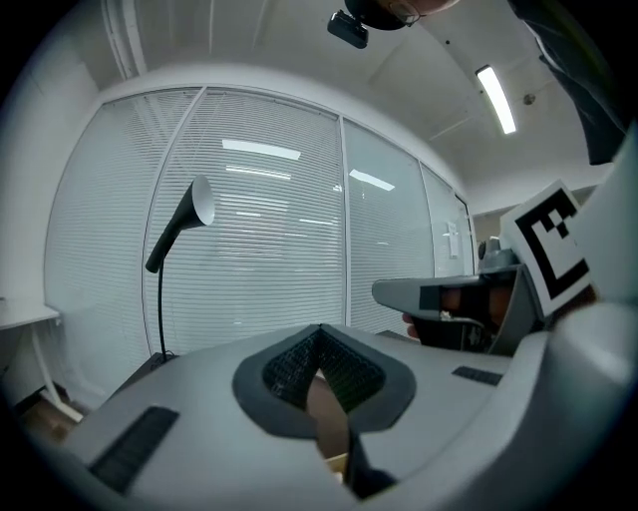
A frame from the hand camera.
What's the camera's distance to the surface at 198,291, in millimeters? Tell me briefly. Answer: 560 mm from the camera.
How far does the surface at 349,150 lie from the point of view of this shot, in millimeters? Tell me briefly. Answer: 995 mm or so.
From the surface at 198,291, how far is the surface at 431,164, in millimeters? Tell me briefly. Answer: About 2716 mm, straight-line.
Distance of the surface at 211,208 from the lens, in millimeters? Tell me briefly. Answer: 416 mm from the camera.
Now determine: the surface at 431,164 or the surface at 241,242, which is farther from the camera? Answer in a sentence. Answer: The surface at 431,164 is further away.
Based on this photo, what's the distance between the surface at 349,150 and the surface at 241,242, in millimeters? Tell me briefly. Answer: Close to 994 mm.
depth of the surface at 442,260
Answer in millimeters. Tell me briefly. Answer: 1430 mm, roughly.
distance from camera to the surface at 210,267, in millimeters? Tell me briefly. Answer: Roughly 595 mm.
